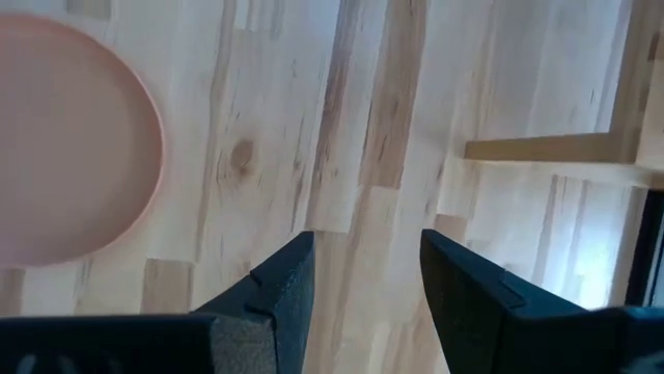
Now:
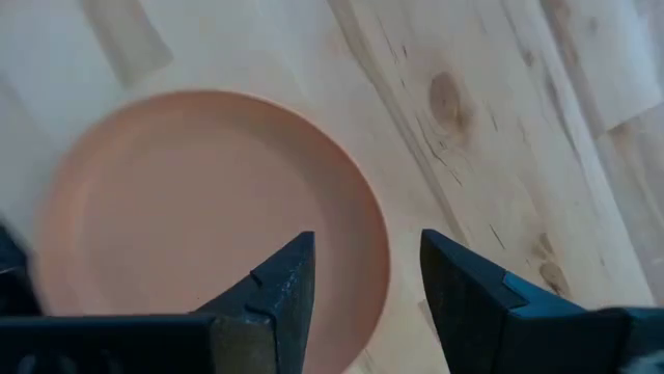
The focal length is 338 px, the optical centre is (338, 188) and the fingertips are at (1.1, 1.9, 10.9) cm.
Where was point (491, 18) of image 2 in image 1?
[291, 133]
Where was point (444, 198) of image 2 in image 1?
[205, 207]
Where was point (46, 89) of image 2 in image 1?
out of view
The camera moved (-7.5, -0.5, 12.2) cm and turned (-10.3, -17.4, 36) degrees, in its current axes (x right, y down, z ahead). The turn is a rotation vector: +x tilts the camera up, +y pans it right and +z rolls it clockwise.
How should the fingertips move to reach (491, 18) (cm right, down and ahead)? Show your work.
Match in image 1: (291, 133)
Lens distortion: small
With the camera's turn undone = (291, 133) rotated by (10.3, 17.4, -36) degrees = (345, 81)
Parallax in x = 345 - 491 = -146 px
Pixels from centre = 345 - 338 = 7 px
Depth = (focal length × move right - pixels from centre × move ahead) / parallax = (338 × (-7.5) - 7 × 12.2) / (-146) = (-2535 - 85.4) / (-146) = -2620.4 / (-146) = 17.9 cm
Right of the camera ≈ 8.3 cm
Down from the camera ≈ -9.1 cm
Offset = (right, down, depth) - fingertips = (8.3, -9.1, 17.9) - (1.1, 1.9, 10.9) = (7.2, -11.0, 7.0) cm
Would the fingertips close on that exact spot? no
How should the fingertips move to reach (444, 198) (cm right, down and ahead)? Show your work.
Match in image 1: (205, 207)
Lens distortion: small
With the camera's turn undone = (205, 207) rotated by (10.3, 17.4, -36) degrees = (324, 190)
Parallax in x = 324 - 444 = -120 px
Pixels from centre = 324 - 338 = -14 px
Depth = (focal length × move right - pixels from centre × move ahead) / parallax = (338 × (-7.5) - (-14) × 12.2) / (-120) = (-2535 - (-170.8)) / (-120) = -2364.2 / (-120) = 19.7 cm
Right of the camera = (x - centre x) × depth / focal length = (444 - 338) × 19.7 / 338 = 6.2 cm
Down from the camera = (y - centre y) × depth / focal length = (198 - 188) × 19.7 / 338 = 0.6 cm
Offset = (right, down, depth) - fingertips = (6.2, 0.6, 19.7) - (1.1, 1.9, 10.9) = (5.1, -1.3, 8.8) cm
Would the fingertips close on that exact spot? no
